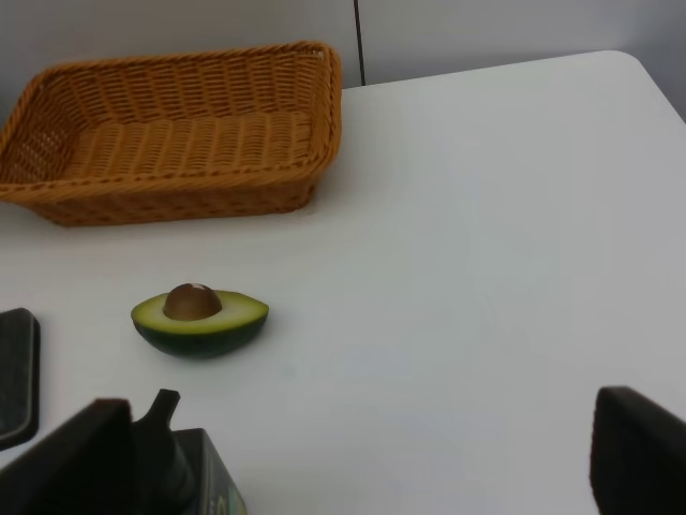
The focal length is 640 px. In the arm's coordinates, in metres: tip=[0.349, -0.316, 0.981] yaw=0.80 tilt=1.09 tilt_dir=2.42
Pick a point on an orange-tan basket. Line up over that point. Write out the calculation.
Orange-tan basket: pixel (162, 197)
Going straight down, the gripper lands: below the picture
Error right in the picture ≈ -0.169 m
Error up in the picture ≈ 0.317 m
Picture right, in the arm's axes = (cos(yaw), sin(yaw)) = (cos(0.80), sin(0.80)) = (0.697, 0.717)
Picture up, in the arm's axes = (-sin(yaw), cos(yaw)) = (-0.717, 0.697)
Move = error right × picture right + error up × picture up = -0.169 × (0.697, 0.717) + 0.317 × (-0.717, 0.697) = (-0.345, 0.100) m
Target = tip + move = (0.349, -0.316) + (-0.345, 0.100) = (0.004, -0.216) m
Distance to move = √((-0.345)² + 0.100²) = 0.359 m
Already lined up (within 0.02 m)? 0.359 ≥ 0.02, so no
